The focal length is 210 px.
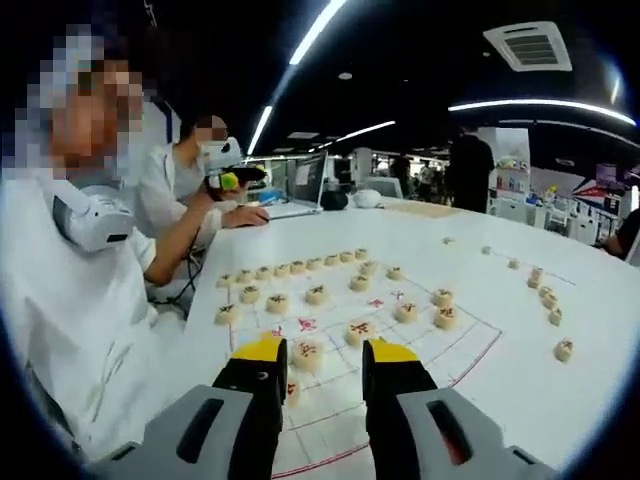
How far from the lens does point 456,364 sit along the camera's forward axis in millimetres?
133

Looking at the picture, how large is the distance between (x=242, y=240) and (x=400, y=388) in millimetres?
535

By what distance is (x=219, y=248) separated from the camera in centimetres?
47.9

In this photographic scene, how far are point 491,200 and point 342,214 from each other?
289.7cm

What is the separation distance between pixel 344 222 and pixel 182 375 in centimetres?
64.3

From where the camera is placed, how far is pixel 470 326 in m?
0.175

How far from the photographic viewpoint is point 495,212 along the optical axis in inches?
91.48

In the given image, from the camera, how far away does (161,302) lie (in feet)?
1.288

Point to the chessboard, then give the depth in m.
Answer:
[440, 350], 0.154 m

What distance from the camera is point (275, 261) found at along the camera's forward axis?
390mm

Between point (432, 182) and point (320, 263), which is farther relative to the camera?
point (432, 182)

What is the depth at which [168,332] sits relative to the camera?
0.245 m

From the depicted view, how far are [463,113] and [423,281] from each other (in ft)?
17.859

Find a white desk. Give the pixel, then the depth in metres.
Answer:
[480, 250], 0.384 metres

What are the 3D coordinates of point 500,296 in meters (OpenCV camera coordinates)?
(0.249, 0.076, 0.212)

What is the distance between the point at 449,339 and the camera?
16.5cm

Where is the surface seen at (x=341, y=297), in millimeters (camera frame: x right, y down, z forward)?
(23, 70, 261)

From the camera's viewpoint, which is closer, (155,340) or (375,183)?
(155,340)

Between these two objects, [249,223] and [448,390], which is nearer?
[448,390]
